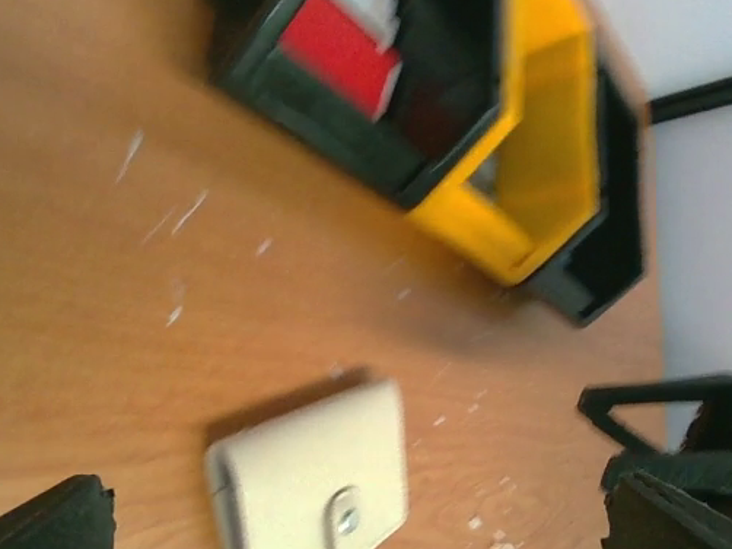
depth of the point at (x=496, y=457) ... 38 centimeters
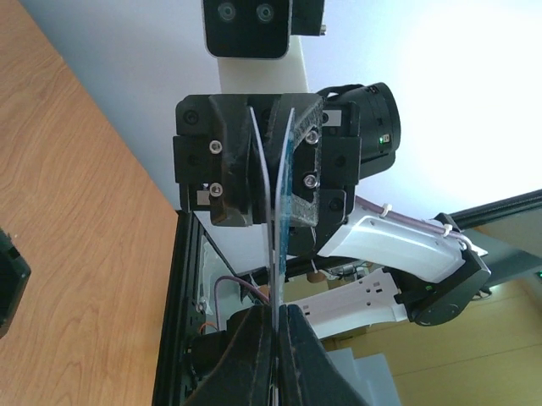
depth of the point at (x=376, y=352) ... 298 centimeters
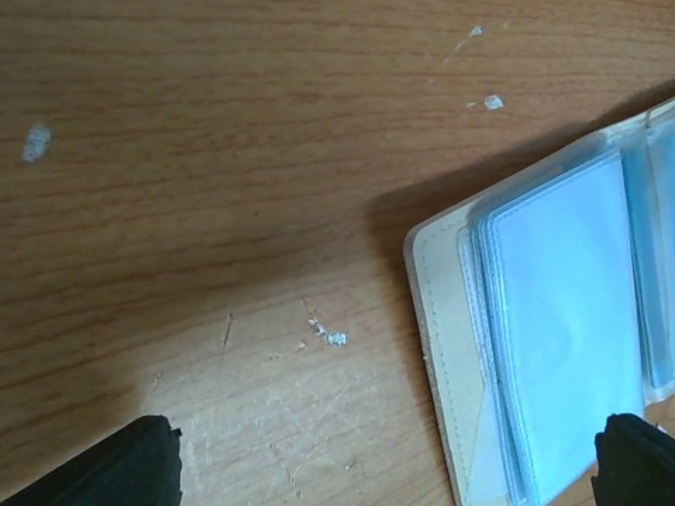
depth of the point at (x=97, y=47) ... 10 centimeters
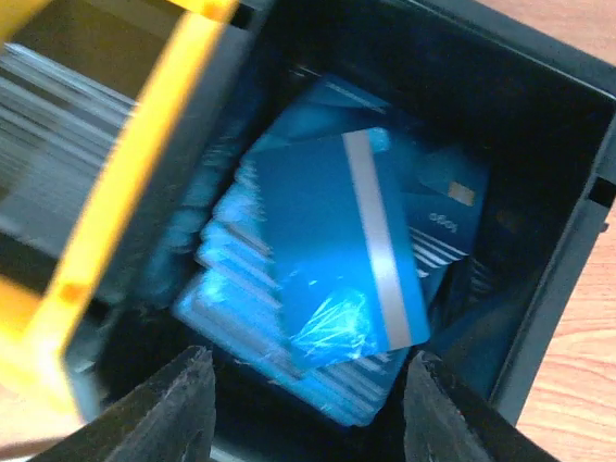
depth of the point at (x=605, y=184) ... 12 centimeters
